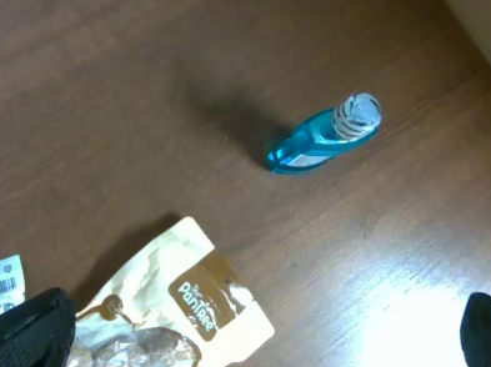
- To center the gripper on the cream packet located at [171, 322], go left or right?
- left
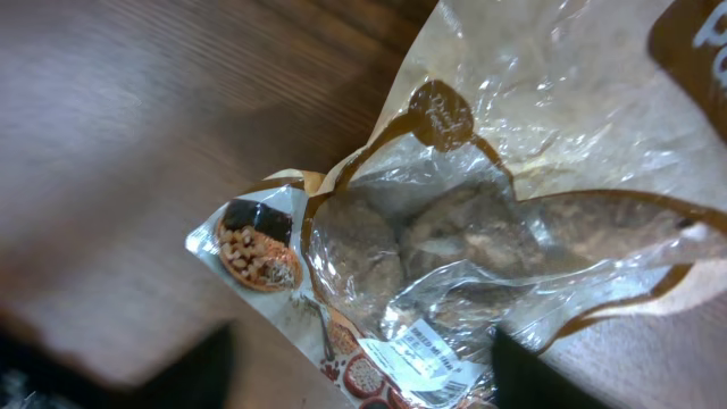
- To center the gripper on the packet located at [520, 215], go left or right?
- right
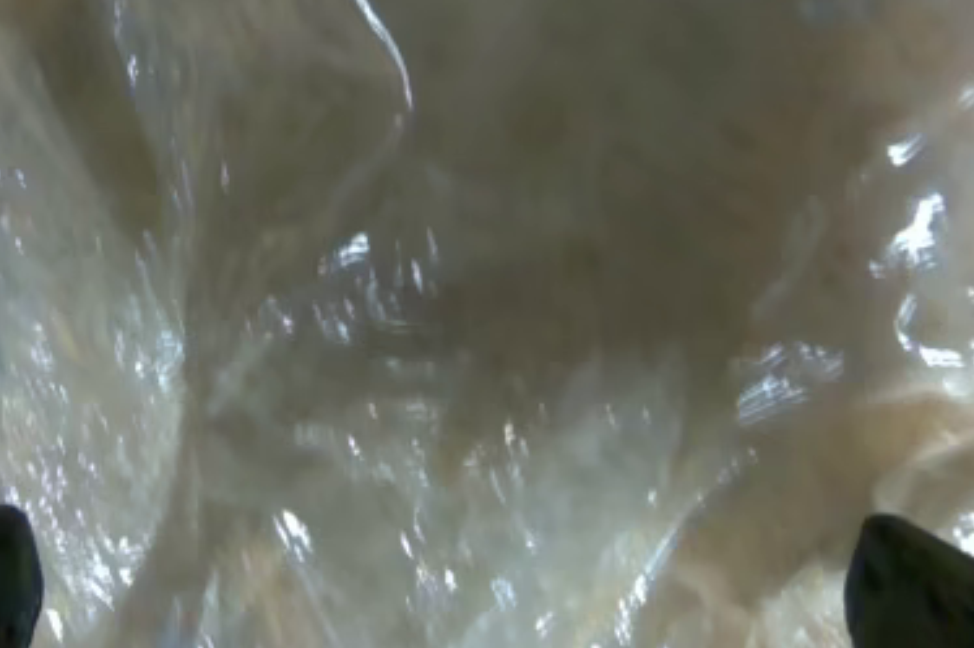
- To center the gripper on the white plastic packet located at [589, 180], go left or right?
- right
